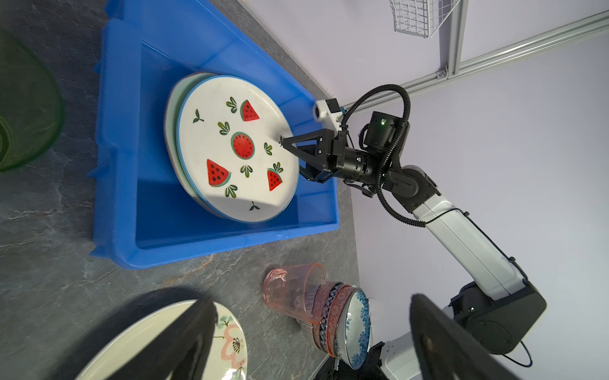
(1) Guess how far the point at [562, 159] is from the lens.
Solution: about 577 millimeters
(2) How far do you reckon the point at [281, 25] is from the point at [562, 159]?
Solution: about 807 millimeters
(3) Range to the point at [186, 326]?
Solution: about 68 millimeters
